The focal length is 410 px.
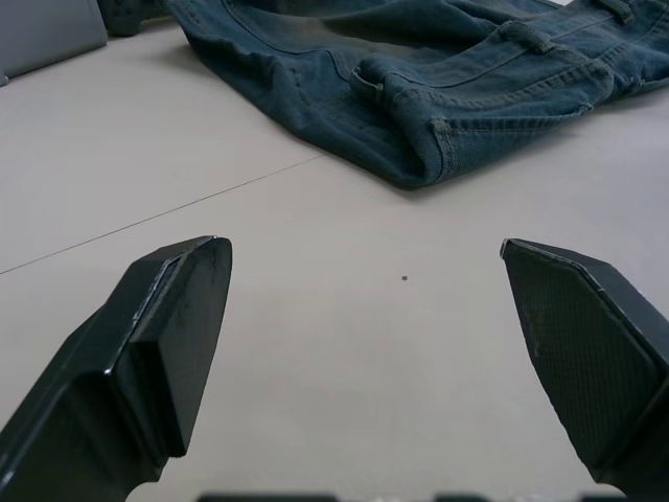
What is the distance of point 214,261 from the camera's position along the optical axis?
0.282 feet

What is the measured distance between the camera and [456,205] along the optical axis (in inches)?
10.08

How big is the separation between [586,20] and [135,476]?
1.810ft

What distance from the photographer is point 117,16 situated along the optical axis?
0.46 m

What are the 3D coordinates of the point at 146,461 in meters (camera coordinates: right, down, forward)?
(-0.030, 0.034, 0.064)

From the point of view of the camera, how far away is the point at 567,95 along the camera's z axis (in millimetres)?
321

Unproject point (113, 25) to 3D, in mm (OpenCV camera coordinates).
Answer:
(-253, -256, 464)

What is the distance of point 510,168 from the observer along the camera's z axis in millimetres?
287

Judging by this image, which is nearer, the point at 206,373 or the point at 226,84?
the point at 206,373

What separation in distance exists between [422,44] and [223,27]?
0.22 m

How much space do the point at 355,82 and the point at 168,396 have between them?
0.990 ft

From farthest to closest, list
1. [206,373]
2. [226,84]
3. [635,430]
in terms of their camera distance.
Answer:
1. [226,84]
2. [206,373]
3. [635,430]

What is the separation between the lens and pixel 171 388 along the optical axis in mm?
63

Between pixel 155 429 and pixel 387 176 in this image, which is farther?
pixel 387 176

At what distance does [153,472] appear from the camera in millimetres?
66

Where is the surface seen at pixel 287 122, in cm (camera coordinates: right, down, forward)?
(-3.5, -9.7, 31.6)

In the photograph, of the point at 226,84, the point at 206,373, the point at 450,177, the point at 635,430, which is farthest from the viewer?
the point at 226,84

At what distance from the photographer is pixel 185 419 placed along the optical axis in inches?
2.67

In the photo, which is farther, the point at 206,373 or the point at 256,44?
the point at 256,44

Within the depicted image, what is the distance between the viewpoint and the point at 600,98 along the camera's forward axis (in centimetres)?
33.0

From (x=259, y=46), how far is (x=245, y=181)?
0.23 metres

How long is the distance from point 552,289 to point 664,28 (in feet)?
1.76

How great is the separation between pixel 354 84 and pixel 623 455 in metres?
0.31
